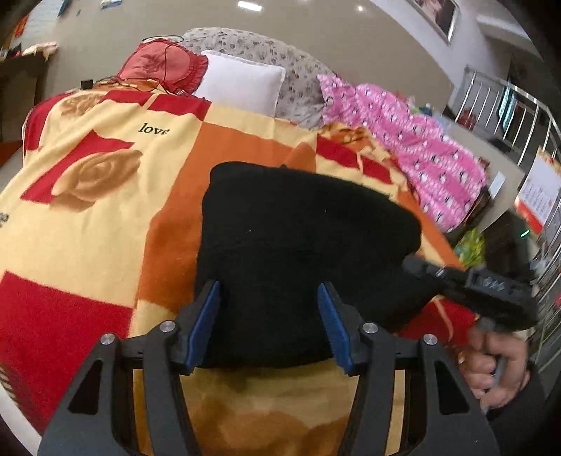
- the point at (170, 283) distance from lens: 121 millimeters
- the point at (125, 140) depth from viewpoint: 240 millimeters
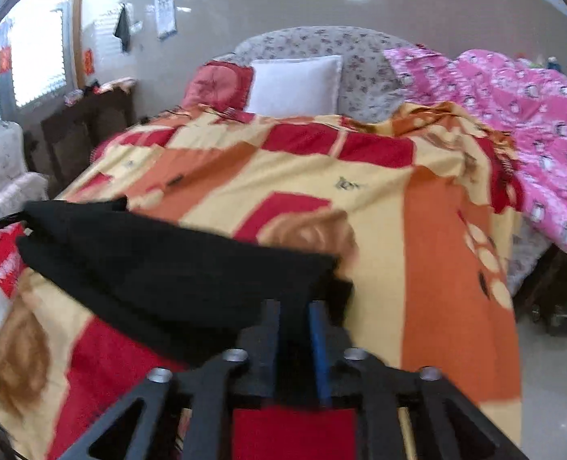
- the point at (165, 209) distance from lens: 327 millimeters
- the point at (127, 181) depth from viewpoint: 424 millimeters
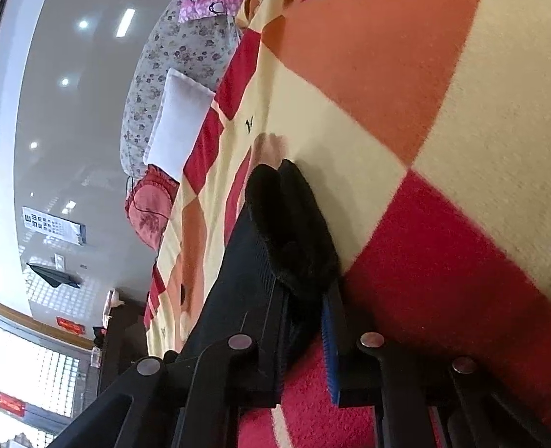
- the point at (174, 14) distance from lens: 870 millimeters
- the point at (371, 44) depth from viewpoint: 126 millimeters
